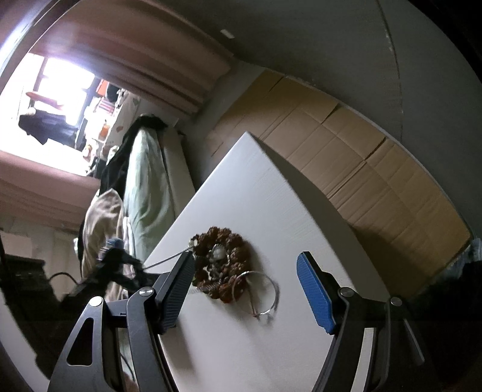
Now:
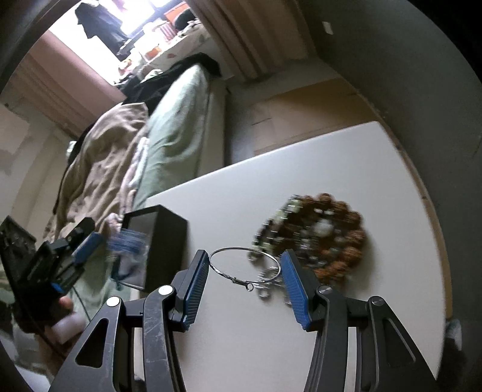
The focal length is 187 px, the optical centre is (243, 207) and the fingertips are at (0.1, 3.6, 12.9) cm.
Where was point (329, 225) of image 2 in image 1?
[219, 249]
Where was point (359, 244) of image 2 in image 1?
[239, 258]
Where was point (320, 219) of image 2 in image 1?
[215, 246]
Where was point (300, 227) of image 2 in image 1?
[208, 256]
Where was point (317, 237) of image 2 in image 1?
[216, 261]
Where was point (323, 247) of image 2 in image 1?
[224, 266]
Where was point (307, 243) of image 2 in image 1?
[213, 266]
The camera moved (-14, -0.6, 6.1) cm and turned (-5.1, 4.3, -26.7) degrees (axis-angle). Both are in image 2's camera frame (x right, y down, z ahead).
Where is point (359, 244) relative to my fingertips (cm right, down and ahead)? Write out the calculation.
Same point in image 1: (239, 258)
Lens distortion: too large to triangulate
Estimated depth ~ 13.7 cm
Right of the camera ~ 10.1 cm
Down from the camera ~ 3.2 cm
Offset = (right, down, depth) - fingertips = (10.1, 3.2, 13.7) - (0.1, 3.6, 12.9) = (10.0, -0.4, 0.8) cm
Is that point where the fingertips would close? no
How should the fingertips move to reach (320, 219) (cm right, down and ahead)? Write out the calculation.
Same point in image 1: (215, 246)
Lens distortion: small
Without the rotation = (215, 246) rotated by (5.1, -4.3, 26.7) degrees = (190, 210)
Disparity in x = 190 - 320 = -130 px
Pixels from centre = 190 - 243 = -53 px
Depth = (focal length * move right - pixels from centre * move ahead) / disparity = (187 * (-14) - (-53) * 6.1) / (-130) = (-2618 - (-323.3)) / (-130) = -2294.7 / (-130) = 17.7 cm
Right of the camera ~ 7.7 cm
Down from the camera ~ 1.2 cm
Offset = (right, down, depth) - fingertips = (7.7, 1.2, 17.7) - (0.1, 3.6, 12.9) = (7.6, -2.4, 4.8) cm
Is that point where the fingertips would close? no
